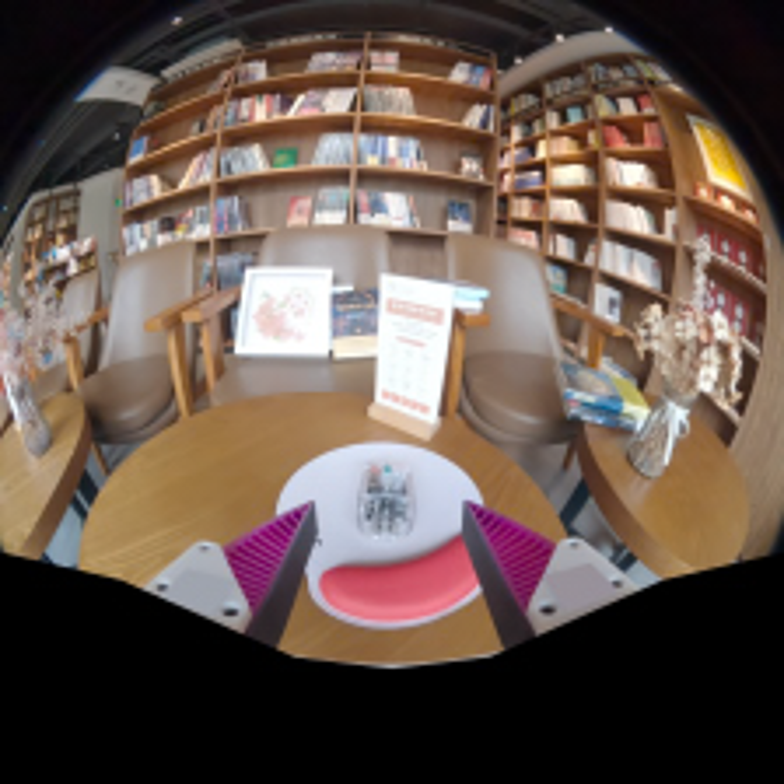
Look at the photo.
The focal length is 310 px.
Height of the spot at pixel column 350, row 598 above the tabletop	0.017 metres
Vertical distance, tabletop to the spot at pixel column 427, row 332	0.153 metres
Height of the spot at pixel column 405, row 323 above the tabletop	0.157 metres
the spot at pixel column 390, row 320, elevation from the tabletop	0.156 metres
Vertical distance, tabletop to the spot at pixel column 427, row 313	0.177 metres
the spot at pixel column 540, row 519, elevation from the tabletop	0.000 metres
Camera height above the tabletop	0.278 metres
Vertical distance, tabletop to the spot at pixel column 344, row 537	0.000 metres
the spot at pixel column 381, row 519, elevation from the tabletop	0.018 metres
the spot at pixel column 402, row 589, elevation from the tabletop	0.019 metres
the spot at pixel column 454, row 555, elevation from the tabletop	0.019 metres
